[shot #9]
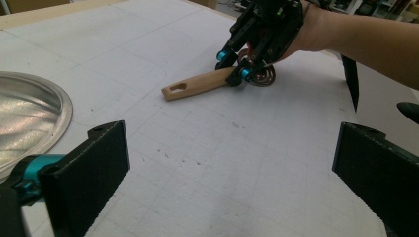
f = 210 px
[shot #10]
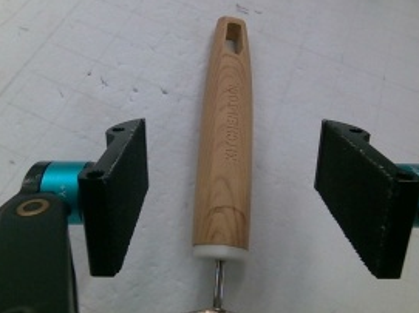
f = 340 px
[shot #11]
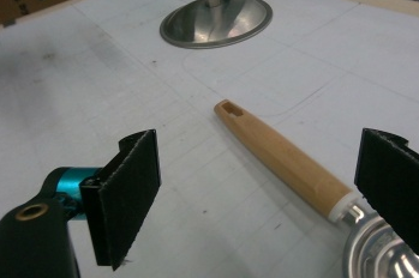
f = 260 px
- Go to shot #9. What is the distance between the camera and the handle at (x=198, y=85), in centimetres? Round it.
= 28
